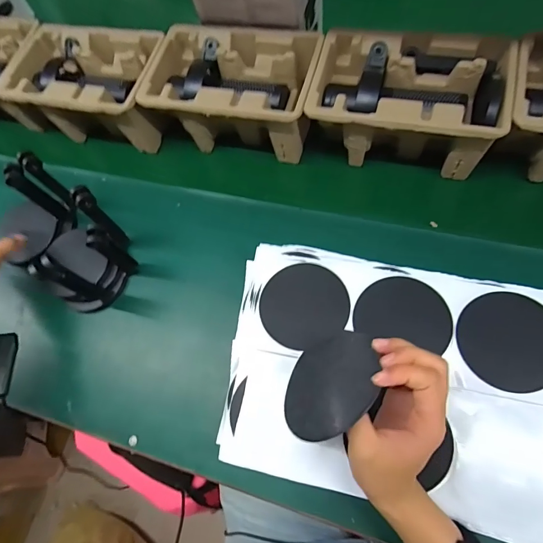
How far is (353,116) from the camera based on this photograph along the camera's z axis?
17.48 inches

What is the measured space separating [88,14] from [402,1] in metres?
1.027

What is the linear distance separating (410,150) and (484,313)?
0.247 meters

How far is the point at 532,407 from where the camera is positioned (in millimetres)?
345

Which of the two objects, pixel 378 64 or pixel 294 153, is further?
pixel 294 153

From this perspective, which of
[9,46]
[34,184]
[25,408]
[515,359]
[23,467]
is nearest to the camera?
[515,359]

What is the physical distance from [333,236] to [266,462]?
0.328 m

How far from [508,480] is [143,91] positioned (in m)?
0.595

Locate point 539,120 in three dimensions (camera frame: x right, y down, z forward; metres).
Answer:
(0.281, -0.159, 0.401)

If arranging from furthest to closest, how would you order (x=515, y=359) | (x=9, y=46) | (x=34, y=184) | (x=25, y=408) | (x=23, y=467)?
(x=23, y=467) > (x=9, y=46) > (x=34, y=184) > (x=25, y=408) > (x=515, y=359)

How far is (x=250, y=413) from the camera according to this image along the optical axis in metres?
0.385

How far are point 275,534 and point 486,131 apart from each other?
0.558 meters

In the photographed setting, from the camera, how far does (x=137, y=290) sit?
522 millimetres

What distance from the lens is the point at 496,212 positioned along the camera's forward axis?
0.536m

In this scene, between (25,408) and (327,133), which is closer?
(25,408)

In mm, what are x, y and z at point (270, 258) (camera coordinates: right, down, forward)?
(-2, -15, 440)

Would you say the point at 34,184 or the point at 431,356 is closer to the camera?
the point at 431,356

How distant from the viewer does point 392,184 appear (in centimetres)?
57.8

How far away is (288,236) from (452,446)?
1.115 feet

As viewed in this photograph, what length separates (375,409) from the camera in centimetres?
34.2

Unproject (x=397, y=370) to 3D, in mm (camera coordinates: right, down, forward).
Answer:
(91, 71, 276)

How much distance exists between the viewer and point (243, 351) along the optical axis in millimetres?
409

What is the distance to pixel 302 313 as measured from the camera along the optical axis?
409 millimetres
